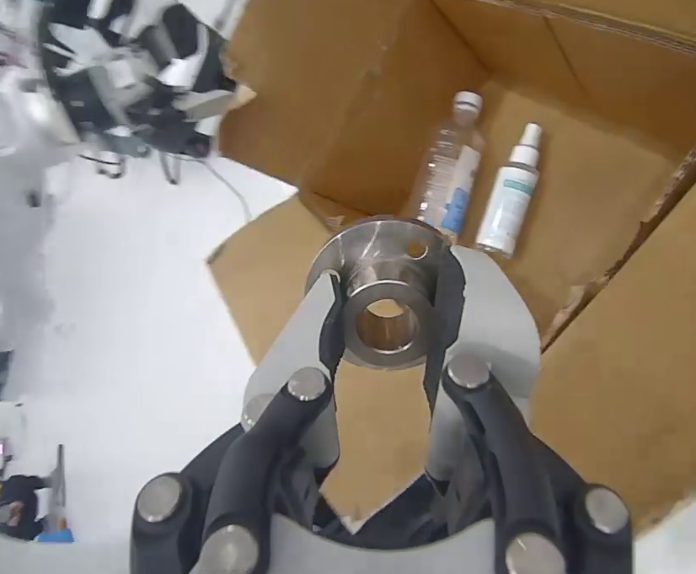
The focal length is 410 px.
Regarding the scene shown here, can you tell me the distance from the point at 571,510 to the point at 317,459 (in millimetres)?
50

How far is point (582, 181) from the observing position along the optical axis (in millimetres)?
372

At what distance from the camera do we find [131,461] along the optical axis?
264.1cm

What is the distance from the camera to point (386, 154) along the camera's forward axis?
46.1cm

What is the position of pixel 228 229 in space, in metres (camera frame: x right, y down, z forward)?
(-0.624, -0.281, 2.131)

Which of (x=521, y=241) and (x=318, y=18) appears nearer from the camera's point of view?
(x=318, y=18)

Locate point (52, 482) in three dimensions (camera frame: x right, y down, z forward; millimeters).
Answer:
(-2600, 1718, 3673)

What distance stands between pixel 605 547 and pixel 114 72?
0.481 meters

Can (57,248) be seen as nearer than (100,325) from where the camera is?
No

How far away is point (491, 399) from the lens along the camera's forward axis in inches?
3.09

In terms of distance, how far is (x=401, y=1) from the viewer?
1.192 feet

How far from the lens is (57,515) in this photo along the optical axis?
3497 millimetres

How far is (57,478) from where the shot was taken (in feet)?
11.830

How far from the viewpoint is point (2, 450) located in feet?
16.198

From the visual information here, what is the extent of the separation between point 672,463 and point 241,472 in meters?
0.158

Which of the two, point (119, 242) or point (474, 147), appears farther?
point (119, 242)

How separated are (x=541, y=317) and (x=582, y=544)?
0.356 meters
